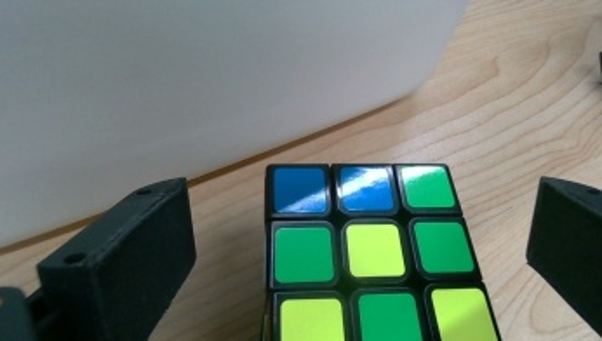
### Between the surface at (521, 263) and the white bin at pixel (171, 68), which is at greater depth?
The surface at (521, 263).

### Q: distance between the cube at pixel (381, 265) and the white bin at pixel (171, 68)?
7.7cm.

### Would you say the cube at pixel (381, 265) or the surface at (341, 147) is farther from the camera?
The surface at (341, 147).

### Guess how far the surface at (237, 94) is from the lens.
12.6cm.

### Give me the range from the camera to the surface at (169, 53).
10.0cm.

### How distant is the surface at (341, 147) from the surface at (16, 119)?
12.7cm.

